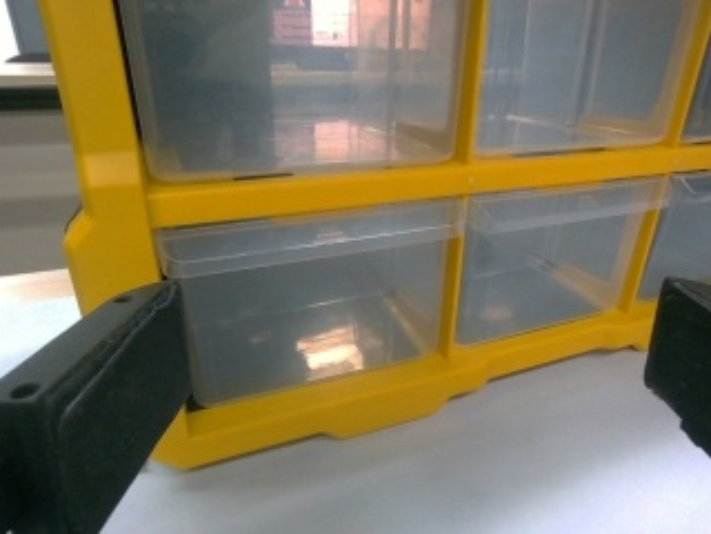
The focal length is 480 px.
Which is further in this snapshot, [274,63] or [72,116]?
[274,63]

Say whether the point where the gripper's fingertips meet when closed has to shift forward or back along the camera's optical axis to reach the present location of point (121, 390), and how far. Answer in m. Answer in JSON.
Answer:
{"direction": "back", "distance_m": 0.042}

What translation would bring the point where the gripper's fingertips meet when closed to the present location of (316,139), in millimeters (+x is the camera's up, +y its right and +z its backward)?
(54, -27, -62)

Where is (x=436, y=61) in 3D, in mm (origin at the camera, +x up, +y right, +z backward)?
(76, 30, -178)

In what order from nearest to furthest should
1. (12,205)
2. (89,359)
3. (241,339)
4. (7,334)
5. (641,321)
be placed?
1. (89,359)
2. (241,339)
3. (641,321)
4. (7,334)
5. (12,205)

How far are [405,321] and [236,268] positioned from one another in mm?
88

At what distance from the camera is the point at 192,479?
19.9cm

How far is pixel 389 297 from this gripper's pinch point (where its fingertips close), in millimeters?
100

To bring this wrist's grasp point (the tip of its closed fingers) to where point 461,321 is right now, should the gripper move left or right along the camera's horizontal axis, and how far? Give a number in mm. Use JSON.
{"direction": "right", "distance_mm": 39}

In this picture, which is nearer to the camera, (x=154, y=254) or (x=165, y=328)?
(x=165, y=328)

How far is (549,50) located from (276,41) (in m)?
0.112

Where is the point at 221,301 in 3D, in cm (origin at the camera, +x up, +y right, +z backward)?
(-1.3, -5.1, -18.5)

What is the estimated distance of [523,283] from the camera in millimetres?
243

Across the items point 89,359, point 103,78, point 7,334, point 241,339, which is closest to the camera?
point 89,359

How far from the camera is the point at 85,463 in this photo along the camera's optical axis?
6.3 centimetres

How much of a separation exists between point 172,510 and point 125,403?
0.141 meters

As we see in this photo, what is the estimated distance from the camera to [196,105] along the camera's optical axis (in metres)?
0.157

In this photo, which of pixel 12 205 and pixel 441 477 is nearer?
pixel 441 477

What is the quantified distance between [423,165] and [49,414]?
15.9 centimetres

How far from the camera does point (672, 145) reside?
0.232 meters

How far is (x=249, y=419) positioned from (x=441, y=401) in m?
0.091

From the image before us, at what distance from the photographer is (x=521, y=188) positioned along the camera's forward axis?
207 mm

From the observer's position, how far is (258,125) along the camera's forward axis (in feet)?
0.547

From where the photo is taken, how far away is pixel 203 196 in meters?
0.160

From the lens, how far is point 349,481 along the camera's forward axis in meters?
0.198

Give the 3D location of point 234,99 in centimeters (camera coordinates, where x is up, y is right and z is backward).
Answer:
(5.6, -4.0, -16.1)

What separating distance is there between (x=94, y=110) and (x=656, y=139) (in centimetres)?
24.2
